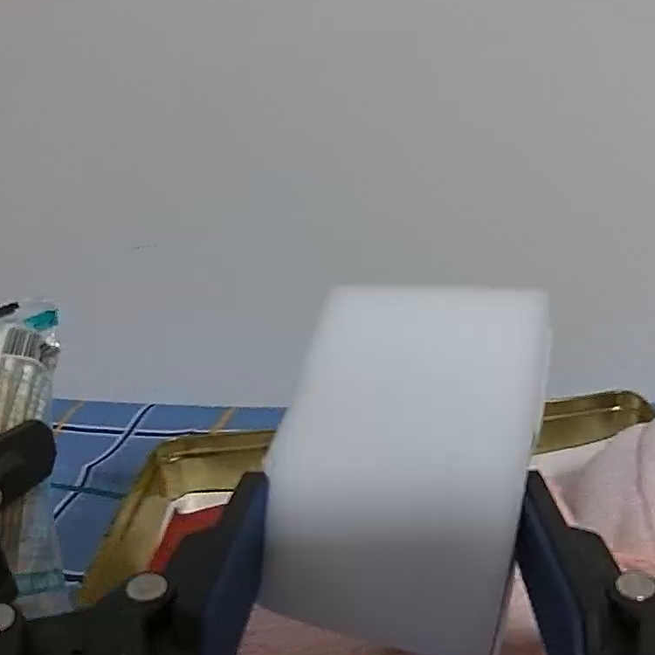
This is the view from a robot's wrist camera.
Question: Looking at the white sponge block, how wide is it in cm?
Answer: 5.3

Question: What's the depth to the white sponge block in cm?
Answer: 10.6

